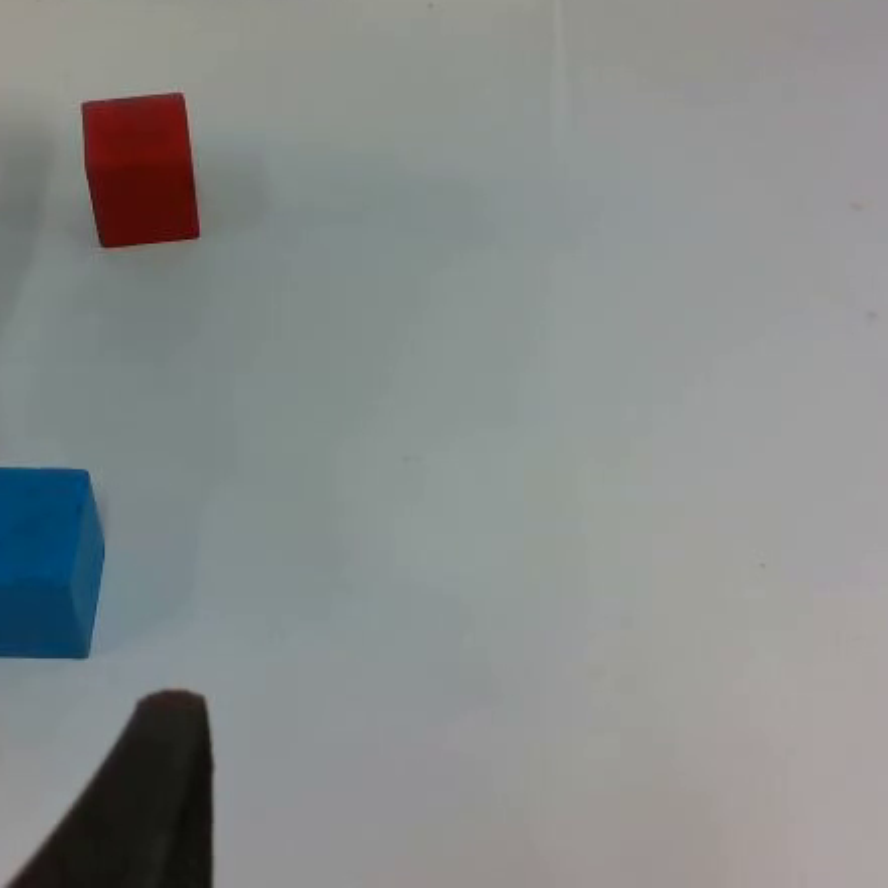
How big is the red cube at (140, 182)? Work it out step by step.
Real size ≈ 6.7 cm
Endpoints: (132, 96), (147, 243)
Size in pixels = sqrt((147 - 132)^2 + (243 - 96)^2) = 148 px
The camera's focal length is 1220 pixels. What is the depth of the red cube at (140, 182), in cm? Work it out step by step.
Distance from the camera = focal length * real size / size in pixels = 1220 * 6.7 / 148 = 55.2 cm
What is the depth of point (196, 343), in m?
0.541
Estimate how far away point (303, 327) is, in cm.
54.5
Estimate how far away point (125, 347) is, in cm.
54.0
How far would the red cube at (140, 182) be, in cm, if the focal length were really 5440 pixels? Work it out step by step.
Distance from the camera = focal length * real size / size in pixels = 5440 * 6.7 / 148 = 246.3 cm
